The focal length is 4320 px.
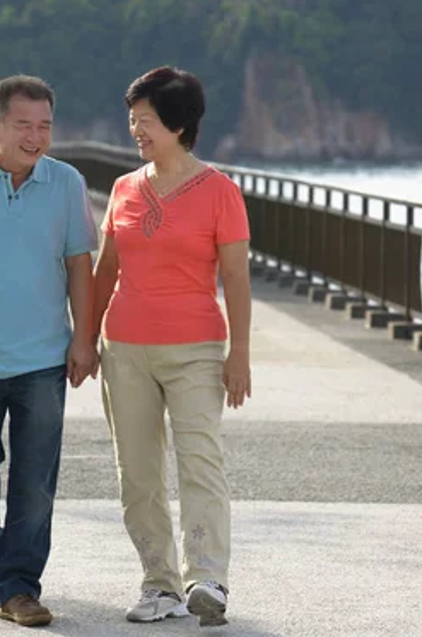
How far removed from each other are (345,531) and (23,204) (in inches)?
134

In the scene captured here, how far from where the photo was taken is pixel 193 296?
11.8 meters

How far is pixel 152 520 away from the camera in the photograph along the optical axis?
12023 mm

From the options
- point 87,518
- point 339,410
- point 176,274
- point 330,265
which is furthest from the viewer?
point 330,265

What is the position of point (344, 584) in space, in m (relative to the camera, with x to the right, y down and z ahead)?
(0.40, 0.80, 12.97)

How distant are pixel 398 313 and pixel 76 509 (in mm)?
17943

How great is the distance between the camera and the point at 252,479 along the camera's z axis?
17.4 metres

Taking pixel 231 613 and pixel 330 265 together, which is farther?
pixel 330 265

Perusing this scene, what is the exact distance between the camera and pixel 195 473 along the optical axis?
11.9m

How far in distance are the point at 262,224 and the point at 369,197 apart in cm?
860

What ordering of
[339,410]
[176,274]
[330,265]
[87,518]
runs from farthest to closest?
[330,265]
[339,410]
[87,518]
[176,274]

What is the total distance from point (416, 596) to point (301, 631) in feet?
3.31

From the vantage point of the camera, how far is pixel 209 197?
11.7m

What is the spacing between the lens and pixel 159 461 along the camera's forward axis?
473 inches

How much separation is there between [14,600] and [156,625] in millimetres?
393

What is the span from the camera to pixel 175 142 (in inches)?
461

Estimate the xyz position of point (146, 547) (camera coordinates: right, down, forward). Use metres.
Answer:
(-0.18, 0.64, 12.05)

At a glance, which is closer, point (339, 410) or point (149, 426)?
point (149, 426)

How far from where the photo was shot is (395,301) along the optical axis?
110 ft

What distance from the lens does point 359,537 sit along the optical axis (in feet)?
48.2

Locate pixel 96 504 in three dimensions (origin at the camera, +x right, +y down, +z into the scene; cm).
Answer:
(-42, 69, 1603)

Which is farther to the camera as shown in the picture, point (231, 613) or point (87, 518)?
point (87, 518)

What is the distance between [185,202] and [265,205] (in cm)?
3560
